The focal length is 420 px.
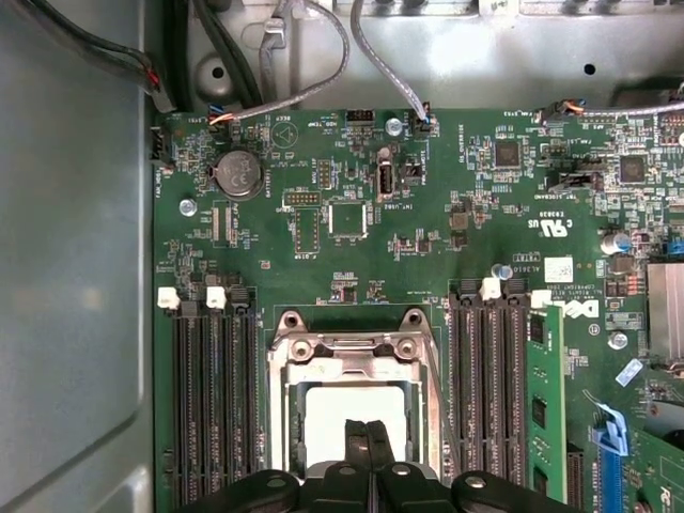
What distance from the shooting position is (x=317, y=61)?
8.26 inches

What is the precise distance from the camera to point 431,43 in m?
0.21

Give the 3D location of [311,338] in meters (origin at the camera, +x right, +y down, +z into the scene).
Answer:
(-0.014, 0.033, 0.185)

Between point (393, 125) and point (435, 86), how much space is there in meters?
0.04

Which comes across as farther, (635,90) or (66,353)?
(635,90)

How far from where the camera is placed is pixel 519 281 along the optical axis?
17.3cm

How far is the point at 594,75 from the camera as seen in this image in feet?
0.68

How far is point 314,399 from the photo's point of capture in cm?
18.2

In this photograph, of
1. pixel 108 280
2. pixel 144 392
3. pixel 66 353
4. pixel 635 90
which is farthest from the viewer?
pixel 635 90

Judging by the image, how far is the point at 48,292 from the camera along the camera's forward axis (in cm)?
12.7

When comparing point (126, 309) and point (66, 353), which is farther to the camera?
point (126, 309)

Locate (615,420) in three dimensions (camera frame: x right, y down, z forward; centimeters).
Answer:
(11.6, 6.8, 17.8)

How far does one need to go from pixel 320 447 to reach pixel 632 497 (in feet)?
0.43

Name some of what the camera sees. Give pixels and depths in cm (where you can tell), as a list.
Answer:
- cpu [346, 412]
- circuit board [428, 215]: 19.3 cm
- green memory stick [545, 395]: 17.0 cm
- cover [346, 369]: 18.4 cm

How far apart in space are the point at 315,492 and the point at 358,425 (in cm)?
4.8

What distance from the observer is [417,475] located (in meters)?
0.11

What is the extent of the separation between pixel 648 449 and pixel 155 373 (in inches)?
8.14

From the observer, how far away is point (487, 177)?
0.19 m
